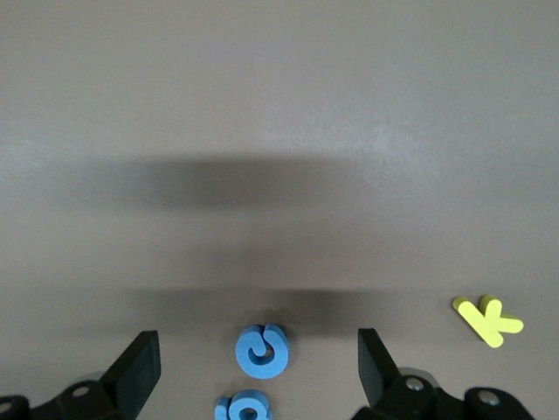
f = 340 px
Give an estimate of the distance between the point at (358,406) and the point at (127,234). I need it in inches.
6.9 in

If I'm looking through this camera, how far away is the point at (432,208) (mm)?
188 mm

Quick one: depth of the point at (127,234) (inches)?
7.9 in

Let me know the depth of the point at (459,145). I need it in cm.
18.2 cm

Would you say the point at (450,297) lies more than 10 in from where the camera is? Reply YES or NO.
NO

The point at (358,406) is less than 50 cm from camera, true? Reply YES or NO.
YES

